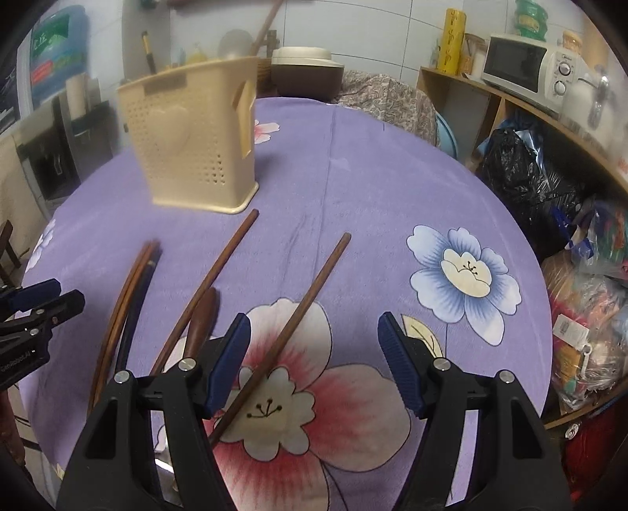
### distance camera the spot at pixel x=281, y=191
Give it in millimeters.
around 273 mm

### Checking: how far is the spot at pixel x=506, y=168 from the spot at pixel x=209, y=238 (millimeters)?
around 689 mm

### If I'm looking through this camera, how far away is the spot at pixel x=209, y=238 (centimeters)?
around 21.6 cm

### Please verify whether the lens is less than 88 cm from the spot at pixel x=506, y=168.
yes

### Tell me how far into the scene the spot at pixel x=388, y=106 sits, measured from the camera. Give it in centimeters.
around 66.6 cm

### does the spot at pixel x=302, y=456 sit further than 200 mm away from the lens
no

